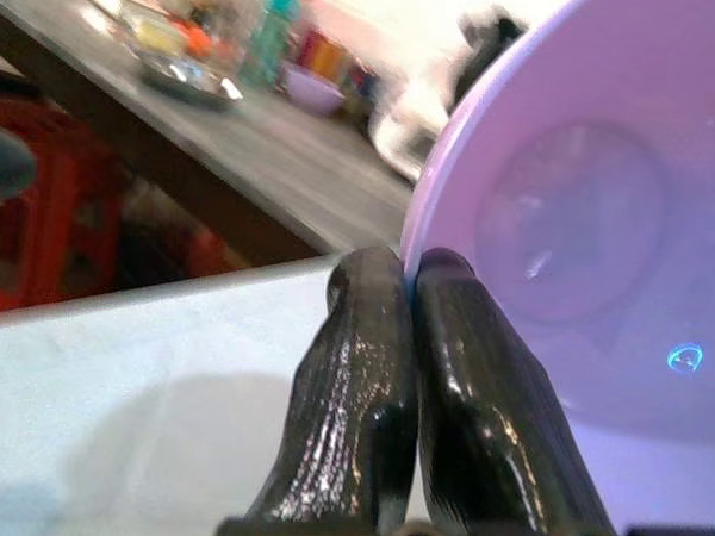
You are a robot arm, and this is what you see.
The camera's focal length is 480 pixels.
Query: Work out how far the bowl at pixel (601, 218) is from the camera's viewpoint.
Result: 140 millimeters
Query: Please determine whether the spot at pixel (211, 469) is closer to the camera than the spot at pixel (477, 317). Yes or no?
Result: no
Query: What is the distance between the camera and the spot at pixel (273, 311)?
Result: 263 millimeters
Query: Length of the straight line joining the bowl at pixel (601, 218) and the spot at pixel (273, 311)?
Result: 174 millimeters
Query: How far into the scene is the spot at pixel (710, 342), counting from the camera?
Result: 147 millimeters
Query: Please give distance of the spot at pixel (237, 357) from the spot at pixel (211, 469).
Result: 61 millimeters
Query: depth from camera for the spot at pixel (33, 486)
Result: 132 millimeters
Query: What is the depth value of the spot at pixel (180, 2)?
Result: 1256 millimeters
